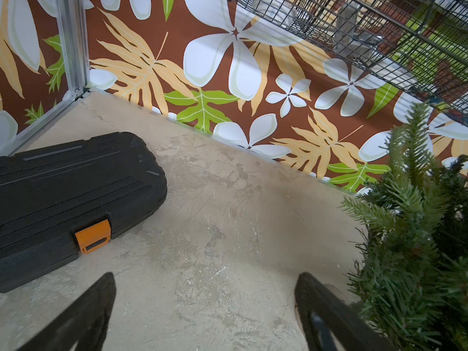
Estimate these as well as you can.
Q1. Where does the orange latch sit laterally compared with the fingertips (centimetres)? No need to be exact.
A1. 14 to the left

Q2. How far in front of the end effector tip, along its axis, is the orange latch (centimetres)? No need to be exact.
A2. 12

